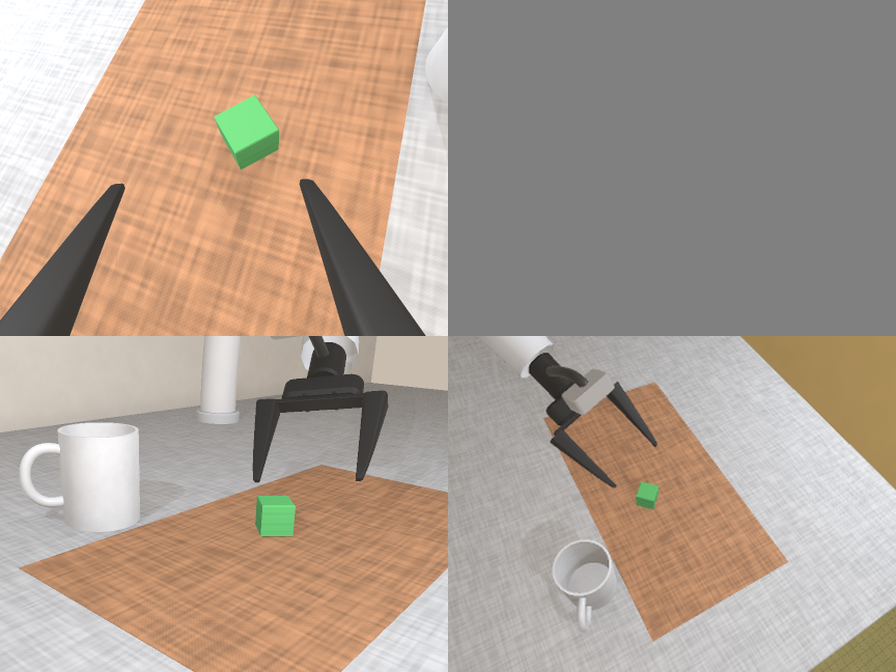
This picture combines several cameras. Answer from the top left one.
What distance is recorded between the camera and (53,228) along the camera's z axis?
204 millimetres

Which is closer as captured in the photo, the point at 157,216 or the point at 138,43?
the point at 157,216

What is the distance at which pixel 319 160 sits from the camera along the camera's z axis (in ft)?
0.61

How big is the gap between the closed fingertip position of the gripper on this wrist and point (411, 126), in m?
0.14

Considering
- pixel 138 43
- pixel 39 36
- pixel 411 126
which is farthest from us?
pixel 39 36

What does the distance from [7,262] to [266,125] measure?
0.708 ft

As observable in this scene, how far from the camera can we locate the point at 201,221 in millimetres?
186

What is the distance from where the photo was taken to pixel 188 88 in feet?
0.74

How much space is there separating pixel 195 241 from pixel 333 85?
6.08 inches

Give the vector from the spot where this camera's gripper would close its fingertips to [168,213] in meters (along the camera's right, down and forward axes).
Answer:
(-0.033, 0.024, 0.043)

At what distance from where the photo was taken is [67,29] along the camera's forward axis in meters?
0.28

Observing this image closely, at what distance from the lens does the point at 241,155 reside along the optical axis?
0.564 feet

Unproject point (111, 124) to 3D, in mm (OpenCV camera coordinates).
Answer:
(-96, -37, 228)

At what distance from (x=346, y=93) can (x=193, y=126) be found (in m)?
0.12

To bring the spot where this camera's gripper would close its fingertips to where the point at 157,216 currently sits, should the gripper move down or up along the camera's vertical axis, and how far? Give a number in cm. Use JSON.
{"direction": "down", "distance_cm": 2.6}

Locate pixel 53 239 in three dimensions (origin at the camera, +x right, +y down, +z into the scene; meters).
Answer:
(-0.129, 0.054, 0.201)

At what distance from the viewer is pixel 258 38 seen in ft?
0.76

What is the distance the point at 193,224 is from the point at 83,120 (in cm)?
13.9

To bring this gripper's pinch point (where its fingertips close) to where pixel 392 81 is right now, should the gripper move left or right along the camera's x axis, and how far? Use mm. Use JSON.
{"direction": "right", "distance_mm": 130}

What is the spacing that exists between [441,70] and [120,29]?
0.899 ft

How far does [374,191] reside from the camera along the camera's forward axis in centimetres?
17.2

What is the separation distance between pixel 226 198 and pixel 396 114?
13.3cm

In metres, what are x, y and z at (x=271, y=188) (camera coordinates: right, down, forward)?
(0.033, 0.014, 0.185)

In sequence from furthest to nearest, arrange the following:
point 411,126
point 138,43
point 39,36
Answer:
point 39,36
point 138,43
point 411,126

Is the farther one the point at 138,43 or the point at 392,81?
the point at 138,43

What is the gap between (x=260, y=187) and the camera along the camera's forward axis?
0.19 meters
